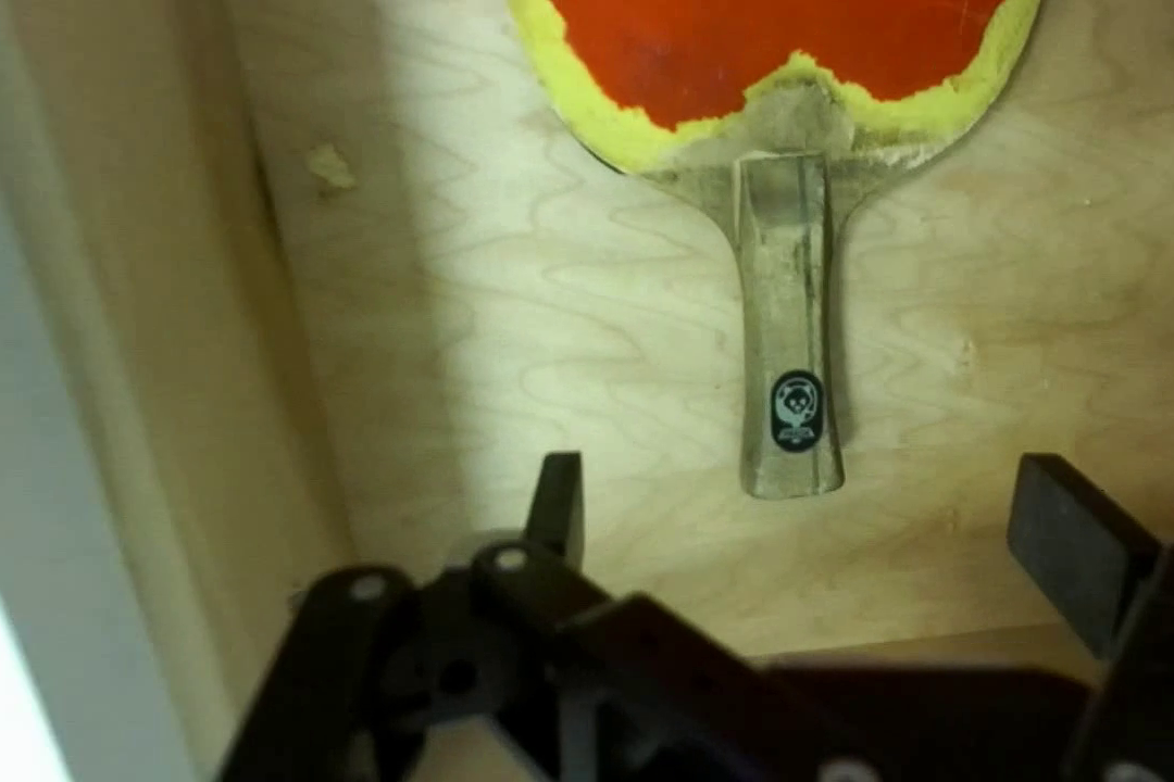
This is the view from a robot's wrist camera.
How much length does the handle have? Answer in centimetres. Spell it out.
eleven centimetres
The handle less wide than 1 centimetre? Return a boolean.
false
